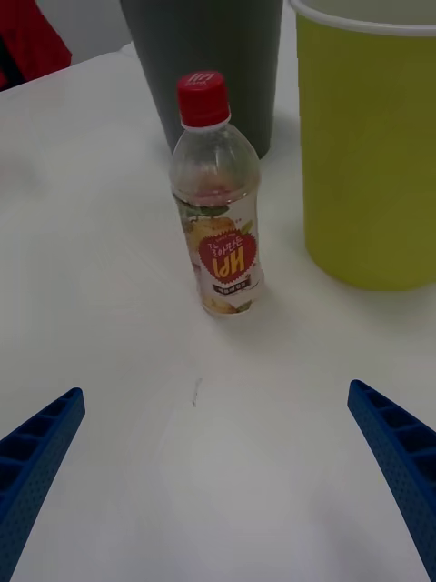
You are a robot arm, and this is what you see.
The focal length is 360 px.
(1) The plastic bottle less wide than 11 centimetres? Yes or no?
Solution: Yes.
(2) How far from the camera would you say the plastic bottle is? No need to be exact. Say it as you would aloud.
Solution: Twenty-five centimetres.
